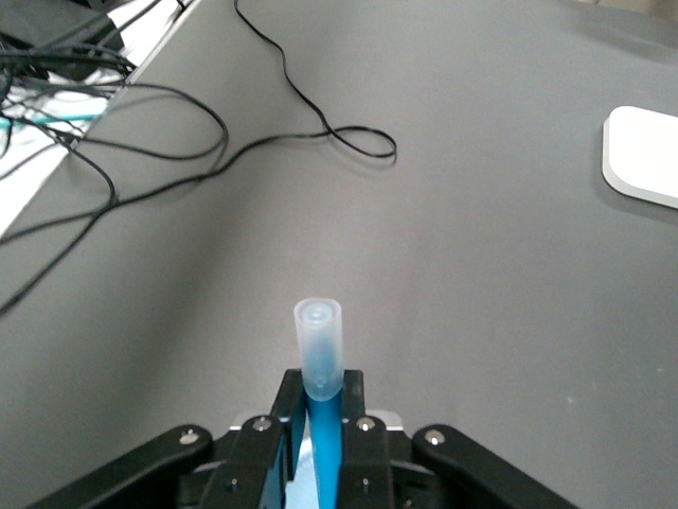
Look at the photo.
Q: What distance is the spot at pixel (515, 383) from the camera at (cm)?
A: 32.7 centimetres from the camera.
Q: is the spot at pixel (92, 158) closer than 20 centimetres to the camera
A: No
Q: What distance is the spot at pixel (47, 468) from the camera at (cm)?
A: Roughly 28.7 centimetres from the viewpoint.
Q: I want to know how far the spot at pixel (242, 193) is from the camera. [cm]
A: Depth: 40.5 centimetres.
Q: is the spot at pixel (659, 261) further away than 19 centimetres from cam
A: Yes
